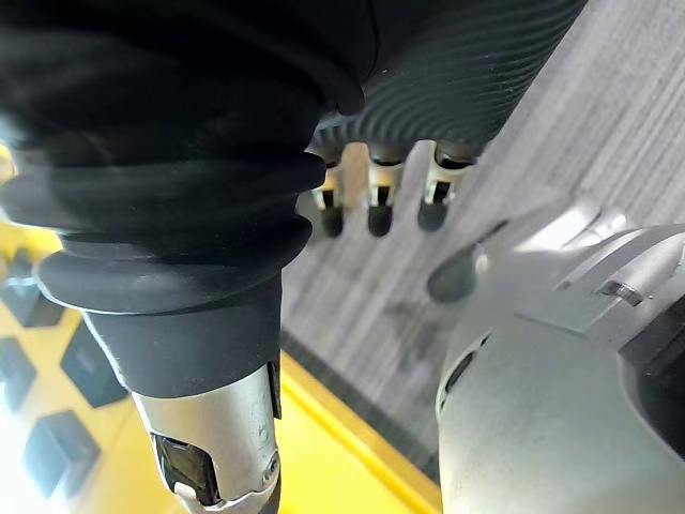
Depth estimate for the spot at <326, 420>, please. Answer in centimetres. 43 cm
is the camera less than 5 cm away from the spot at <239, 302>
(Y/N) N
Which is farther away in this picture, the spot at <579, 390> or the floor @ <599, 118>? the floor @ <599, 118>
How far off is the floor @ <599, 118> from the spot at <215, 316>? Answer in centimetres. 66 cm
